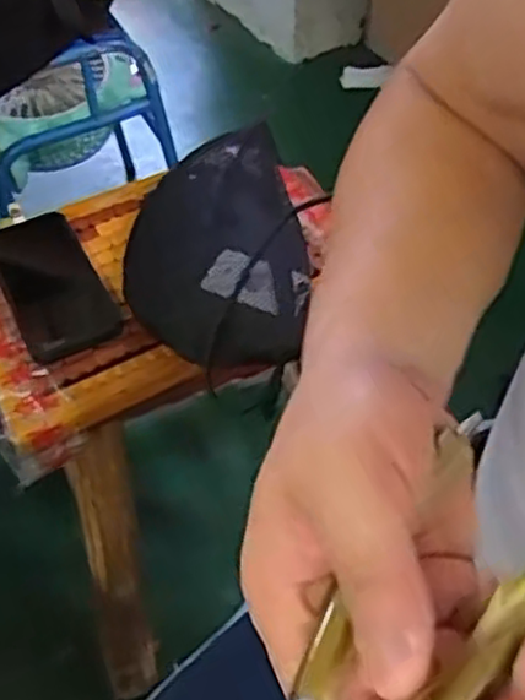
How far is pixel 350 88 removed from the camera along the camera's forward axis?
1.566 m

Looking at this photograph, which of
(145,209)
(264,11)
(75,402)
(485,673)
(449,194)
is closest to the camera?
(485,673)

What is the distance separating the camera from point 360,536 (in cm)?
24.7

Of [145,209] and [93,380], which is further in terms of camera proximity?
[145,209]

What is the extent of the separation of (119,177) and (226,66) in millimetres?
426

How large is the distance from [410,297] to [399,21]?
121.6 centimetres

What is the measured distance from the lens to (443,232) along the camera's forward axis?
381mm

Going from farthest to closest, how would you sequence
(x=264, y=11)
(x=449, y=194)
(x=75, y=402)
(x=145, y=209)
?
(x=264, y=11) → (x=145, y=209) → (x=75, y=402) → (x=449, y=194)

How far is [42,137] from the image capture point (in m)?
0.967

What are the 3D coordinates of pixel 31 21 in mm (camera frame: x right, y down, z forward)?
(-233, -331, 803)

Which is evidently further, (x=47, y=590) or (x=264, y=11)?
(x=264, y=11)

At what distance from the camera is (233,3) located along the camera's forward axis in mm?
1800

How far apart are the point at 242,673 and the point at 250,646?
0.015 meters

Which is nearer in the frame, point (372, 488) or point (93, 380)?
point (372, 488)

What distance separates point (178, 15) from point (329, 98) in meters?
0.409

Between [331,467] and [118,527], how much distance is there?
560mm

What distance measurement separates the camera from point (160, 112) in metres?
0.999

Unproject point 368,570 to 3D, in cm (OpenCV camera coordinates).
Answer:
(2.9, 6.0, 24.2)

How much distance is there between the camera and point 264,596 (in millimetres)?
266

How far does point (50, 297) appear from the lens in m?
1.055

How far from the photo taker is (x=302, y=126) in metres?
1.541

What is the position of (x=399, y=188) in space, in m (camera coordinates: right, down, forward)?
(0.062, -0.074, 0.376)
